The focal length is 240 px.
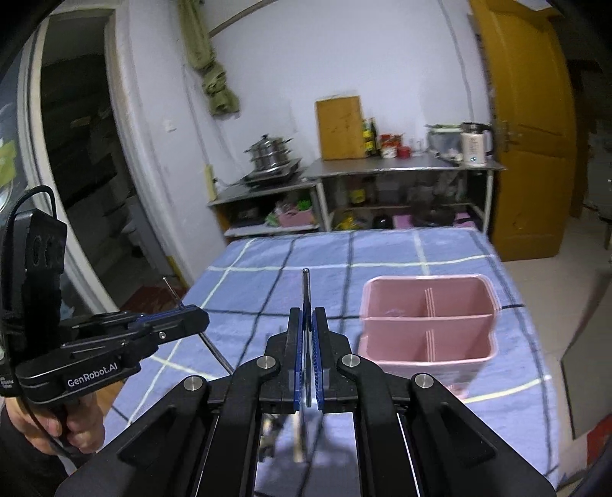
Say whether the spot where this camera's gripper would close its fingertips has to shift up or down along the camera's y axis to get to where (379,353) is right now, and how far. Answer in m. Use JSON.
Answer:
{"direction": "down", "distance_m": 0.079}

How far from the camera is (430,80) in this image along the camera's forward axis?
1063 mm

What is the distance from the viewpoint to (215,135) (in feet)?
4.820

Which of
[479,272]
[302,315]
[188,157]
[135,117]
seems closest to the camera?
[302,315]

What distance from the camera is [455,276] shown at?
0.769ft

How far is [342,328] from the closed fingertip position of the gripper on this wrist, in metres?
0.273

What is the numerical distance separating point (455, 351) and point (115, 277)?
3.496 m

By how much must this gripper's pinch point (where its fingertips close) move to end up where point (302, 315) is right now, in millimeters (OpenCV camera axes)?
(-2, -7, -14)

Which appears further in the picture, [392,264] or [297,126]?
[297,126]

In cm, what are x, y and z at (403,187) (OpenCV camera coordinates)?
(67.9, -48.1, 146.1)

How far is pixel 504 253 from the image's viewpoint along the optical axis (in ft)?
4.007

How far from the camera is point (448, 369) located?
0.188m

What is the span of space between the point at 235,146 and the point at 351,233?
1.489 meters

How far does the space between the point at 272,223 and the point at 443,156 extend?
1.164 m

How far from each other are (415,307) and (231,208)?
153.0cm

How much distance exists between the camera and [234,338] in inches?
16.24

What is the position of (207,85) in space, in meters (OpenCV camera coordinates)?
(-0.686, -1.223, 1.242)

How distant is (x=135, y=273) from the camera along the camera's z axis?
2.360 meters

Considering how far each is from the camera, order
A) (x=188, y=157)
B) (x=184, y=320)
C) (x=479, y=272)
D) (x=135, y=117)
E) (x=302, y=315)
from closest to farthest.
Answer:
(x=302, y=315) < (x=184, y=320) < (x=479, y=272) < (x=135, y=117) < (x=188, y=157)

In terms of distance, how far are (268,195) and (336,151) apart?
0.549 meters

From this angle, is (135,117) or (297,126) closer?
(135,117)

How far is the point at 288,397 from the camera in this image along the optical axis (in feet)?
0.217

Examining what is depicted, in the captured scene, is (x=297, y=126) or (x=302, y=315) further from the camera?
(x=297, y=126)

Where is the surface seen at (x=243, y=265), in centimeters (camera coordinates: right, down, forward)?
(-16.7, 2.1, 62.8)

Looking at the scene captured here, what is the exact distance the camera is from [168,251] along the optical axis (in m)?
1.368

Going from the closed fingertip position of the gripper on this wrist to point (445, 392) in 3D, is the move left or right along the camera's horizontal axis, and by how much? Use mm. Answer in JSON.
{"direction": "right", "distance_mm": 44}

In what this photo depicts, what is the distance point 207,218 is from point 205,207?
76 mm
